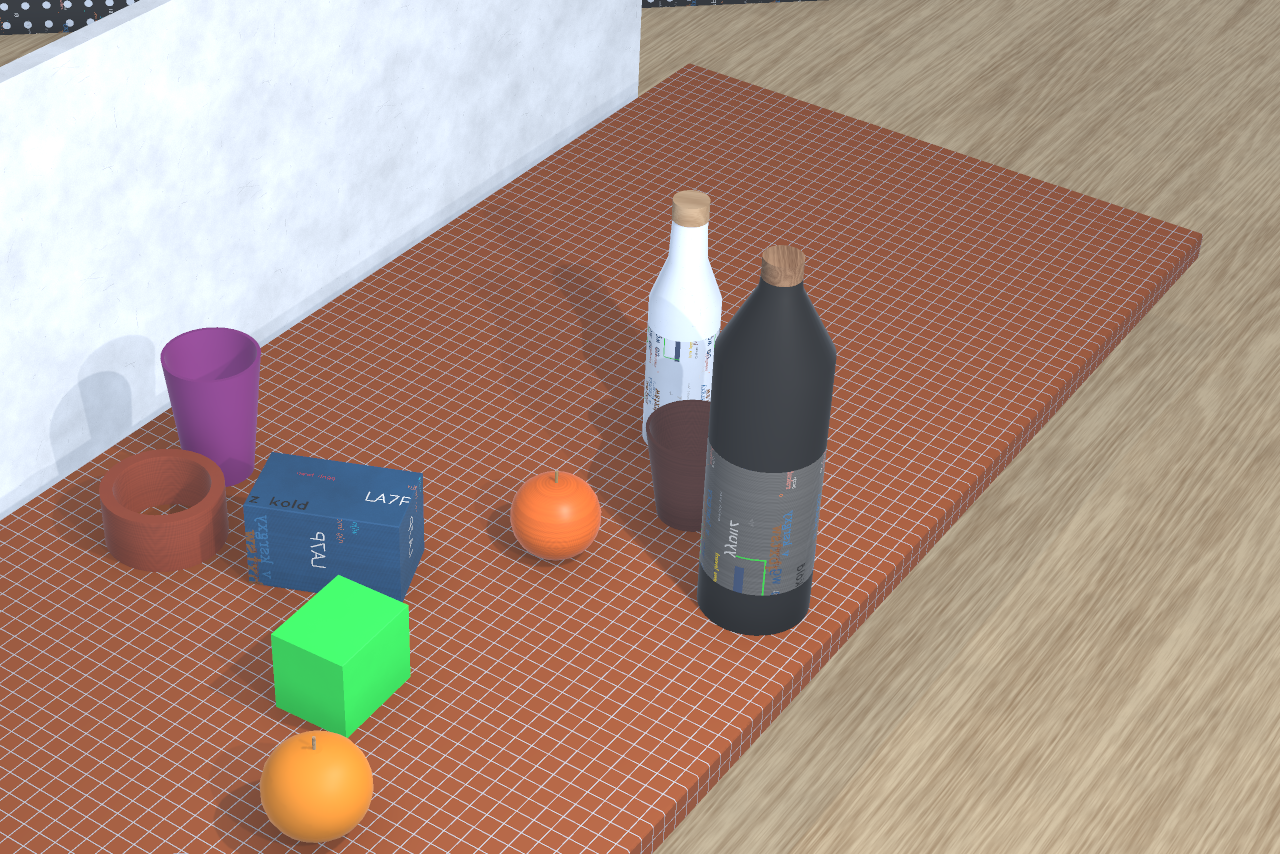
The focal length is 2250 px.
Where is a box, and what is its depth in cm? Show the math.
Position in the image: (334, 525)
Edge pixels: (244, 515), (423, 540)
Size in pixels = sqrt((423 - 244)**2 + (540 - 515)**2) = 181 px
Actual size ~ 14.0 cm
Depth = focal length * actual size / size in pixels = 2250 * 14.0 / 181 = 174.0 cm
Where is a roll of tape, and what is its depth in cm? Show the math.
Position in the image: (168, 531)
Edge pixels: (102, 518), (226, 502)
Size in pixels = sqrt((226 - 102)**2 + (518 - 502)**2) = 125 px
Actual size ~ 9.5 cm
Depth = focal length * actual size / size in pixels = 2250 * 9.5 / 125 = 171.0 cm
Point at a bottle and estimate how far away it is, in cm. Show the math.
Position in the image: (766, 454)
Edge pixels: (708, 434), (826, 446)
Size in pixels = sqrt((826 - 708)**2 + (446 - 434)**2) = 119 px
Actual size ~ 8.6 cm
Depth = focal length * actual size / size in pixels = 2250 * 8.6 / 119 = 162.6 cm
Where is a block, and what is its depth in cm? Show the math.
Position in the image: (341, 656)
Edge pixels: (284, 710), (397, 600)
Size in pixels = sqrt((397 - 284)**2 + (710 - 600)**2) = 158 px
Actual size ~ 11.4 cm
Depth = focal length * actual size / size in pixels = 2250 * 11.4 / 158 = 162.3 cm
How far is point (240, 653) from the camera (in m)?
1.673
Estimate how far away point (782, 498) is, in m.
1.637
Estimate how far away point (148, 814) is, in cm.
153.6
